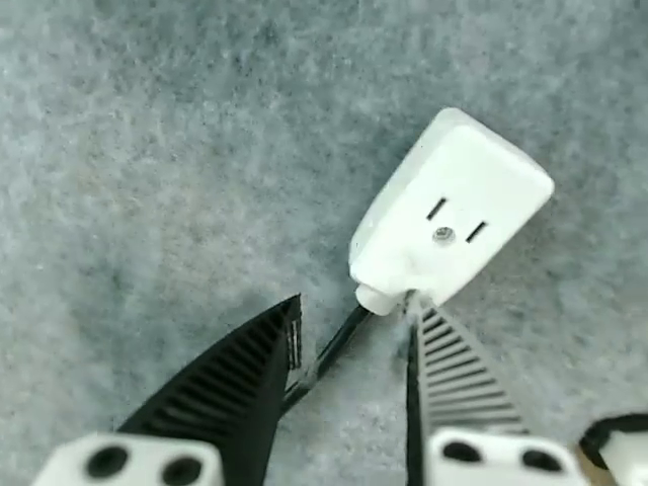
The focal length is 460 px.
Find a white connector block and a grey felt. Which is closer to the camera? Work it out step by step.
White connector block: pixel (464, 189), depth ≈ 10.8 cm
Grey felt: pixel (198, 149), depth ≈ 13.3 cm
Compare the depths: 10.8 < 13.3
Closer to the camera: white connector block
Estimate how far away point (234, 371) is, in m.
0.10
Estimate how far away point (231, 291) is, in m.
0.15
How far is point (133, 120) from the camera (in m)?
0.13
